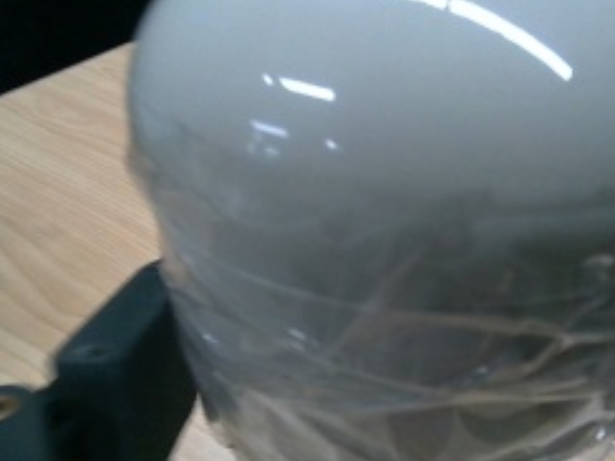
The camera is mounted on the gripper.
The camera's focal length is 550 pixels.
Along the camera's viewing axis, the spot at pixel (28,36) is 45.0 inches out.
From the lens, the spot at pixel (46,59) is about 46.6 inches away.
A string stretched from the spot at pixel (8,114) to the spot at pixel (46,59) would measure 34.0 inches.
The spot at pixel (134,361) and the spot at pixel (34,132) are 14.7 inches apart.
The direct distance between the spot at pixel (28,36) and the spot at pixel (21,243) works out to 39.8 inches.
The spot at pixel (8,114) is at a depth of 16.7 inches.
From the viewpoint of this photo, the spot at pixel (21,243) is 11.7 inches away.
